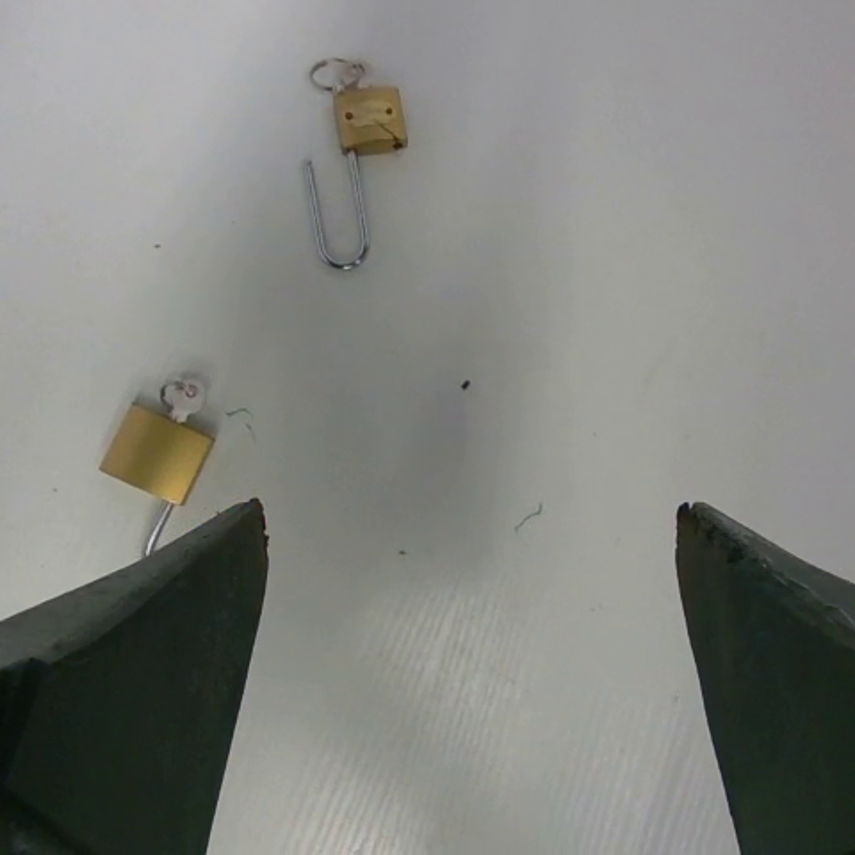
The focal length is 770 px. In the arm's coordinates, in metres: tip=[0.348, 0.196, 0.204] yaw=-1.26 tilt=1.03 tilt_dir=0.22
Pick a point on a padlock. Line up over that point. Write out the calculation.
Padlock: pixel (367, 105)
Going straight down, the gripper lands at: (410, 528)
Offset right in the picture ~ -0.023 m
Offset up in the picture ~ 0.188 m
Picture right, in the arm's axes = (cos(yaw), sin(yaw)) = (cos(-1.26), sin(-1.26)) = (0.306, -0.952)
Picture up, in the arm's axes = (-sin(yaw), cos(yaw)) = (0.952, 0.306)
Move = offset right * picture right + offset up * picture up = -0.023 * (0.306, -0.952) + 0.188 * (0.952, 0.306) = (0.172, 0.079) m
Goal = tip + move = (0.348, 0.196) + (0.172, 0.079) = (0.520, 0.275) m
Distance to move = sqrt(0.172**2 + 0.079**2) = 0.189 m
Already lined up (within 0.02 m)? 0.189 >= 0.02, so no
